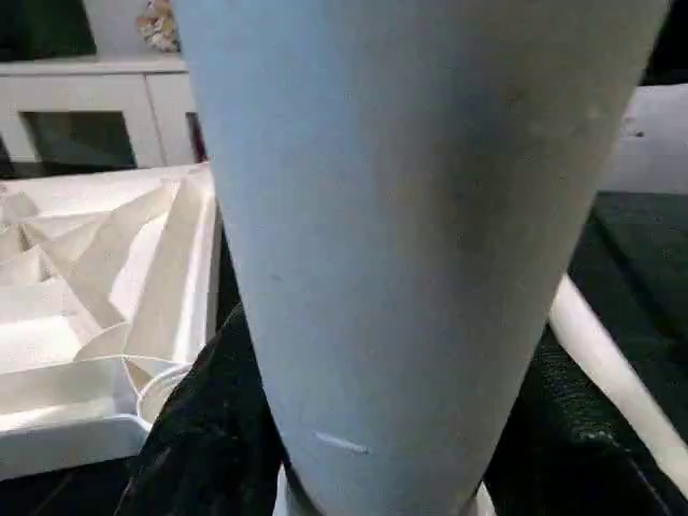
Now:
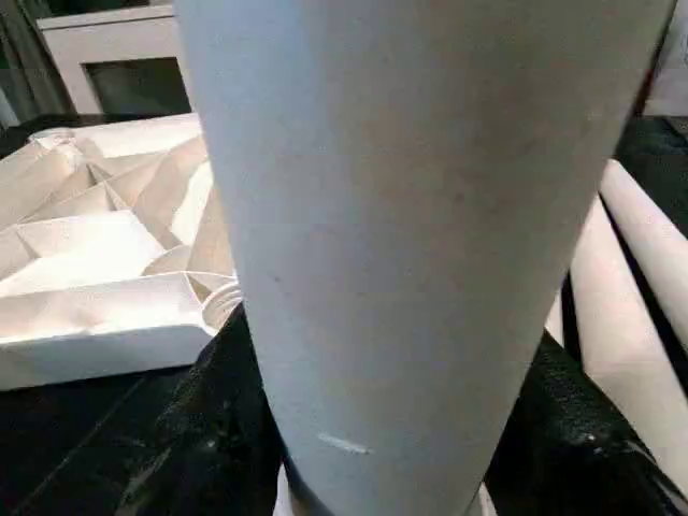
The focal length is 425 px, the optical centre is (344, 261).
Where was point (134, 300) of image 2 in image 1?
[63, 389]
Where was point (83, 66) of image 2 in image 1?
[22, 115]
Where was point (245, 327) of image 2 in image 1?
on the gripper
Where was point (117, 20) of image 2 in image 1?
[62, 74]
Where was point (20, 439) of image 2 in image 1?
out of view
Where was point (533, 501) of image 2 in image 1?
on the gripper
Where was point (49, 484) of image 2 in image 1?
out of view
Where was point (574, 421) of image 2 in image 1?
on the gripper
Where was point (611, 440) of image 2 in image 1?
on the gripper
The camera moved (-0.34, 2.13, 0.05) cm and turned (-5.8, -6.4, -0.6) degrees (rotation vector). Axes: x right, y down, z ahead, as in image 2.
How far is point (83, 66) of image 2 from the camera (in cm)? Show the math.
In image 1: (22, 115)
Lens distortion: small
With the camera's turn undone = (22, 115) rotated by (5.8, 6.4, 0.6) degrees = (82, 75)
Shift in y = 75 - 66 = 9 px, too small to triangulate
Depth: about 89.8 cm
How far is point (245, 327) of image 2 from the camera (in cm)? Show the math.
In image 1: it moves with the camera, so can't triangulate
Depth: about 8.4 cm
